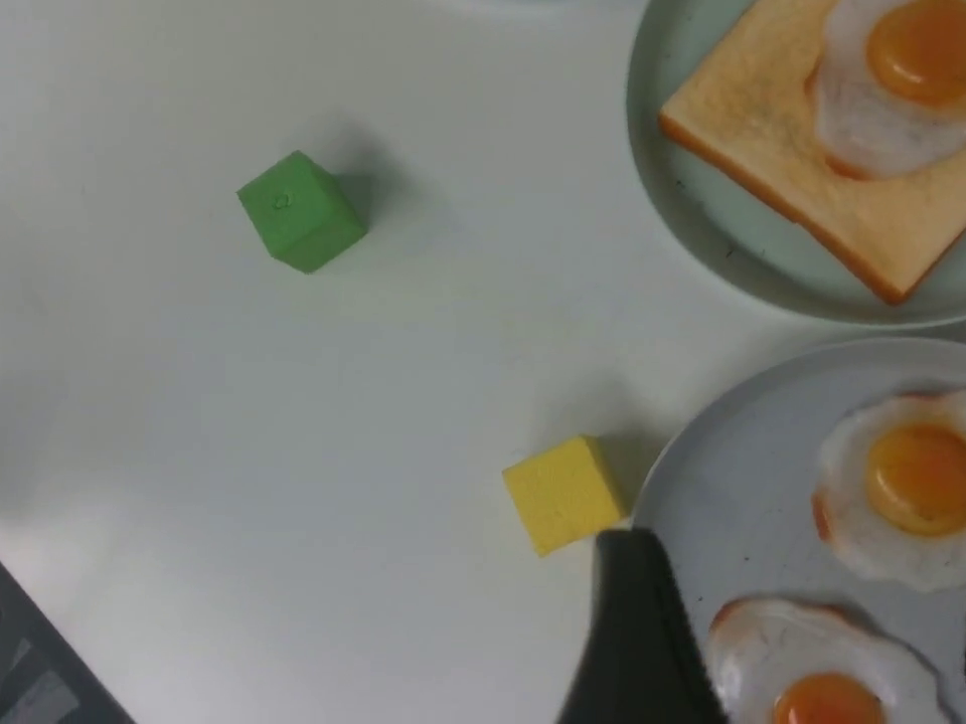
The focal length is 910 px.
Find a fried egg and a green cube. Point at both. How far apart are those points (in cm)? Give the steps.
Fried egg: pixel (955, 461), depth ≈ 31.6 cm
Green cube: pixel (298, 207), depth ≈ 38.2 cm
Gap in the image plane ≈ 25.8 cm
Depth gap = 38.2 - 31.6 = 6.6 cm
Straight-line distance = sqrt(gap in the image plane^2 + depth gap^2) = sqrt(25.8^2 + 6.6^2) = 26.6 cm
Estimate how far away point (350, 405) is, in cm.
40.2
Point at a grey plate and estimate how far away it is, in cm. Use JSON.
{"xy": [722, 504], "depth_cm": 34.8}
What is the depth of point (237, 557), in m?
0.41
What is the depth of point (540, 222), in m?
0.39
